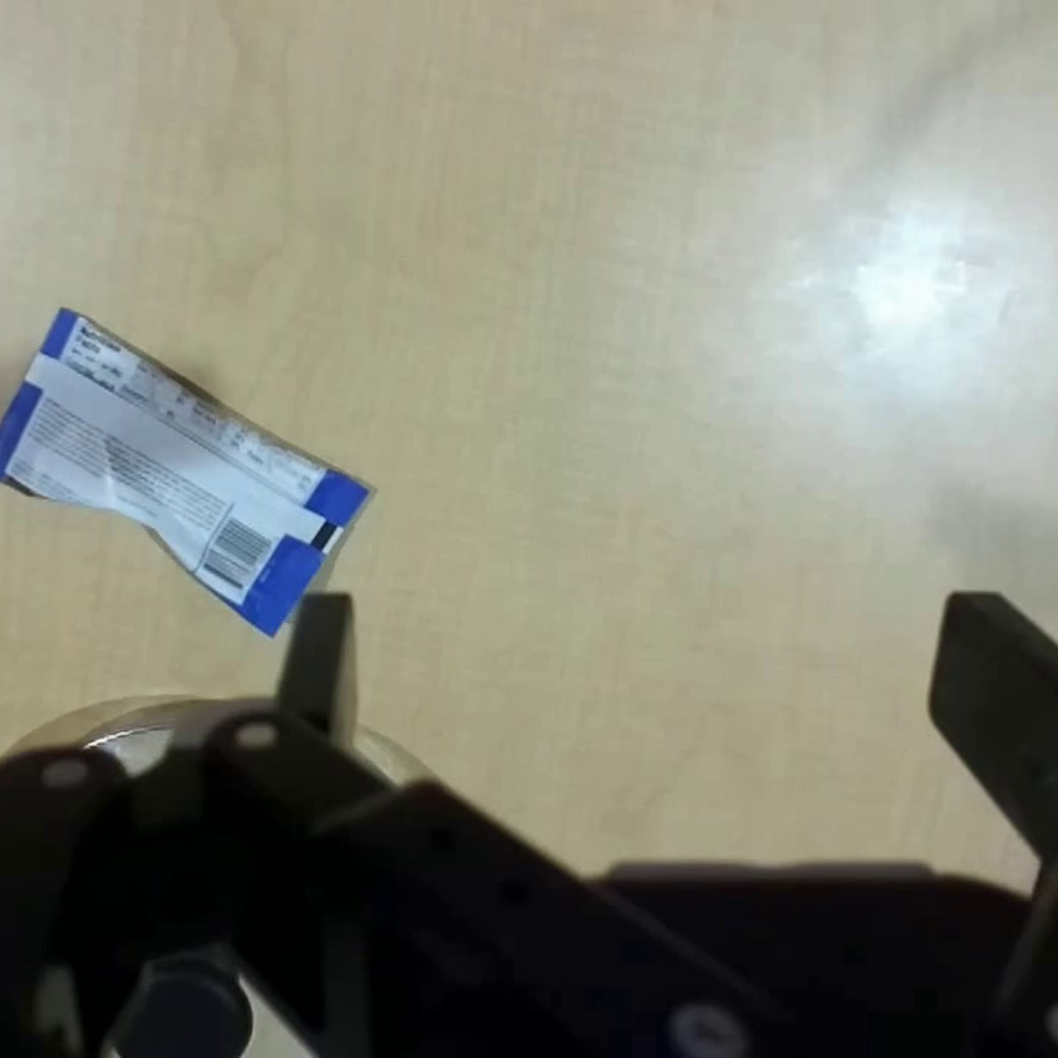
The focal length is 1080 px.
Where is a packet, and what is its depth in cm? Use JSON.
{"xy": [163, 466], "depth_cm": 41.8}
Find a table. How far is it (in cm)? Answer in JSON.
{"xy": [650, 428], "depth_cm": 43.9}
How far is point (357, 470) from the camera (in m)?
0.440
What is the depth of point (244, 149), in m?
0.411
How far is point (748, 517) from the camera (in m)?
0.449
